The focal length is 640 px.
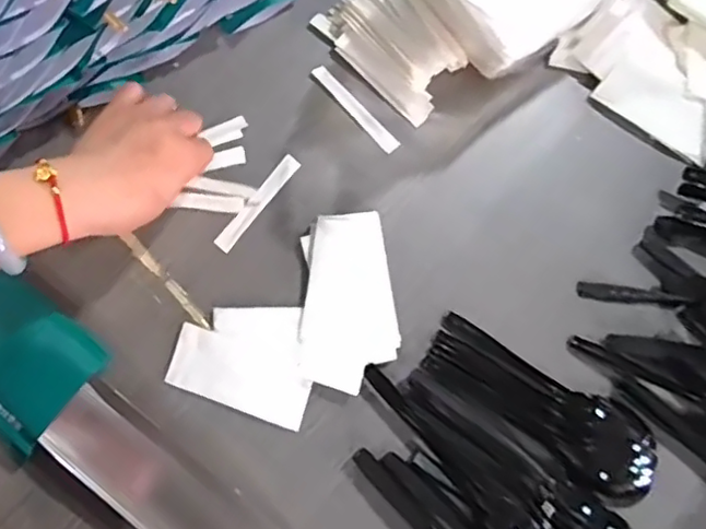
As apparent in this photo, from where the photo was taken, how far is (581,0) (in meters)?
0.526

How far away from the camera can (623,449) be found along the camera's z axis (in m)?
0.535

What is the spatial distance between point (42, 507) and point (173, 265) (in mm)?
183

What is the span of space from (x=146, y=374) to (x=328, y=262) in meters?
0.153

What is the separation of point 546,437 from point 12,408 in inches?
13.90

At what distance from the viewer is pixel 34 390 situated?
0.414 metres

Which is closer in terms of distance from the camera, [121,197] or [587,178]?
[121,197]

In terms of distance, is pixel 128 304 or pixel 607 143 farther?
pixel 607 143

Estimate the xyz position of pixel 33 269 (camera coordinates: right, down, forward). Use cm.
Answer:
(-22.8, 0.6, 42.9)

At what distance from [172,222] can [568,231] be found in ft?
1.013

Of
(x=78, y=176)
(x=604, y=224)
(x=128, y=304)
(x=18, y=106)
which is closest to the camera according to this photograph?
(x=78, y=176)

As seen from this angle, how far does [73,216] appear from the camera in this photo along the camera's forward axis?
1.170 ft

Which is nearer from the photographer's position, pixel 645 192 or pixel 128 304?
pixel 128 304

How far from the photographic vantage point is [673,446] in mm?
542

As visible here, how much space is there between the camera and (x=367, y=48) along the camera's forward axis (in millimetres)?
527

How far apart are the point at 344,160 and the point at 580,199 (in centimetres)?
18.9

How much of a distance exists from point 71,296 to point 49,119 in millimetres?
141

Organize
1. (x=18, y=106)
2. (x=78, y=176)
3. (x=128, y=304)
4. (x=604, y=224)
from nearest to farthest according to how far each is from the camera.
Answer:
(x=78, y=176) < (x=18, y=106) < (x=128, y=304) < (x=604, y=224)

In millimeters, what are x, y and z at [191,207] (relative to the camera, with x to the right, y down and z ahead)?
(-125, -43, 480)

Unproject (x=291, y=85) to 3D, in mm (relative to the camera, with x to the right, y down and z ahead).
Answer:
(-52, -148, 523)

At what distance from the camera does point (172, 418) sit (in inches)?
17.85

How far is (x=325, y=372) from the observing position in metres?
0.479

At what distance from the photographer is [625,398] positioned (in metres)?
0.546
